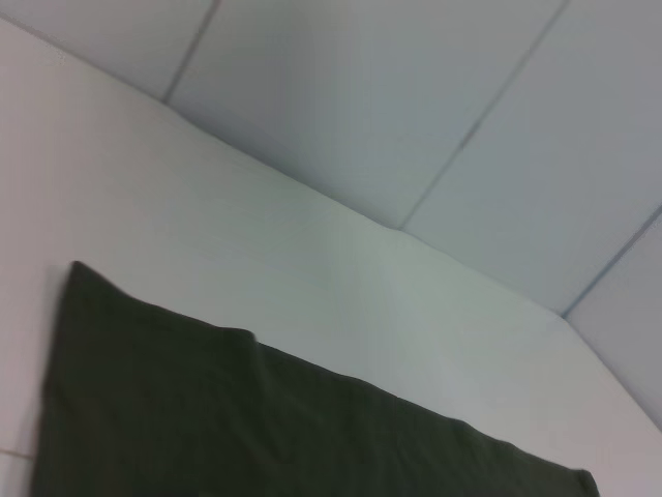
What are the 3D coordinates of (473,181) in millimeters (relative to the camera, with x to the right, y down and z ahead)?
(226, -108, 961)

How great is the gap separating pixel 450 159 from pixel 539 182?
164 millimetres

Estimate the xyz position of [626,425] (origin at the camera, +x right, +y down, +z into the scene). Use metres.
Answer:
(0.406, 0.232, 0.856)

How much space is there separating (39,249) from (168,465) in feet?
0.587

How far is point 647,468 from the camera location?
0.768 m

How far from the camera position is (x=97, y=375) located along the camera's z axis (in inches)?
13.66

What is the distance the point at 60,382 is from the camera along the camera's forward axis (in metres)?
0.329

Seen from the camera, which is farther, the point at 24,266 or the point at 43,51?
the point at 43,51

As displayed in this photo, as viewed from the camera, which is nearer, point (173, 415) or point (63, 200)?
point (173, 415)

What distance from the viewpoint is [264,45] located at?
2.566 feet

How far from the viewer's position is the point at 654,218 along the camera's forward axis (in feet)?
3.550

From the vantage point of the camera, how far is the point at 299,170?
2.880 ft

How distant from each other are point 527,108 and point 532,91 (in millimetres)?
24

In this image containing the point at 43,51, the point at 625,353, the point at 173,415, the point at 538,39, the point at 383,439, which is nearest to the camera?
the point at 173,415

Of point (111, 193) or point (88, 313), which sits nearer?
point (88, 313)

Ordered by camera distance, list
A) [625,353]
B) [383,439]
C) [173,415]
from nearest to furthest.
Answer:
[173,415], [383,439], [625,353]

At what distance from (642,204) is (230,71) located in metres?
0.720

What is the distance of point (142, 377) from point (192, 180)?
330 millimetres

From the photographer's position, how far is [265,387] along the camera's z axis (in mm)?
426

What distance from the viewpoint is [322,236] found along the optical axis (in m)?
0.752

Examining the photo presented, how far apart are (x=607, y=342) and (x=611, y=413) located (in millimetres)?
247

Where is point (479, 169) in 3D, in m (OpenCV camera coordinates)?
(0.234, -0.126, 0.953)

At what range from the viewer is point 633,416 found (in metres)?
0.909
